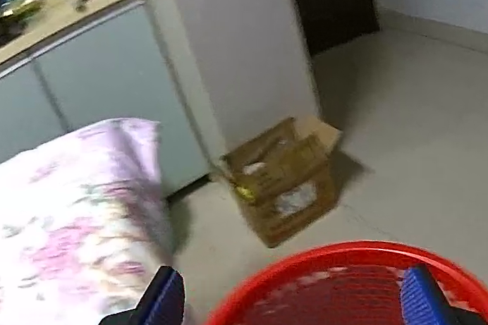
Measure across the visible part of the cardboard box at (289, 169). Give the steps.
Real span ≈ 29.4 cm
Opposite edges: (266, 132), (318, 217)
Span in the image = √((318 - 266)² + (217 - 132)²) = 100 px
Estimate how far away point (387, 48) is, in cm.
217.8
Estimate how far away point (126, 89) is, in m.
1.256
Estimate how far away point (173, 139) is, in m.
1.425
